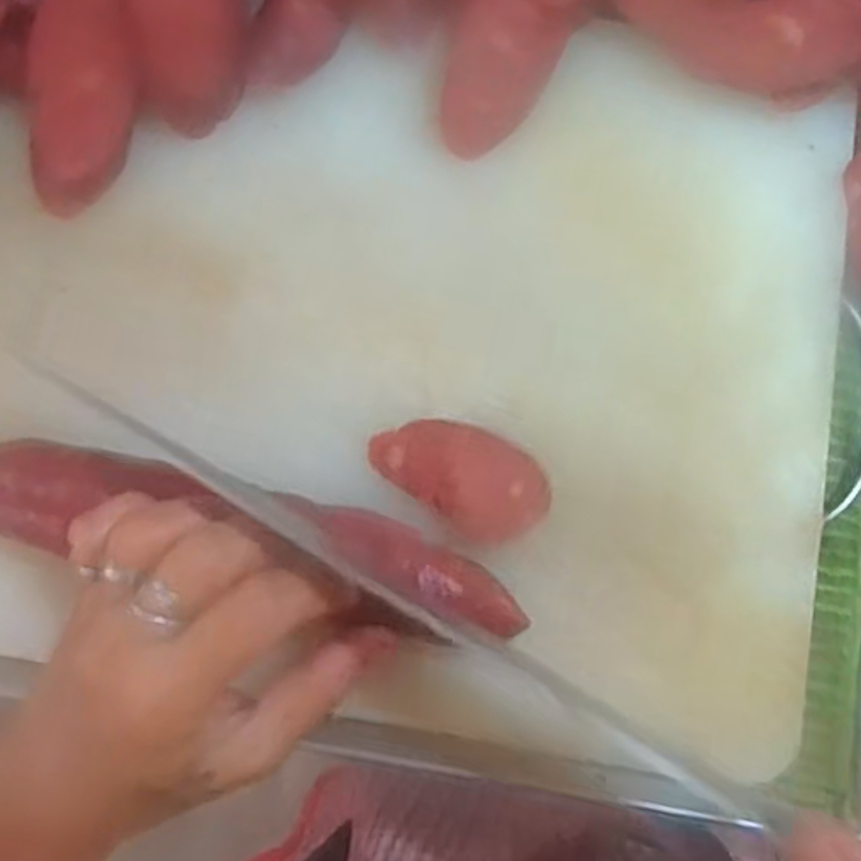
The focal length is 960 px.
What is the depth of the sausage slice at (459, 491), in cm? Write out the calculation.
Endpoints: (402, 425), (534, 528)
True size ≈ 6.2 cm
Apparent size = sqrt((534 - 402)^2 + (528 - 425)^2) = 167 px
Distance from the camera = focal length * true size / apparent size = 960 * 6.2 / 167 = 35.6 cm
